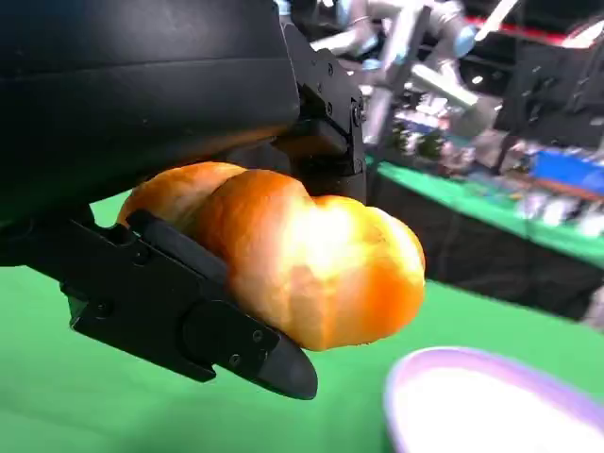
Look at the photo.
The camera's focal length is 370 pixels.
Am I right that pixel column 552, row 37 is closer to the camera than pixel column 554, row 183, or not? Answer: No.
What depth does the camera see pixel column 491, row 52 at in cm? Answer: 365.8
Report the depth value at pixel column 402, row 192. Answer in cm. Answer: 101.9
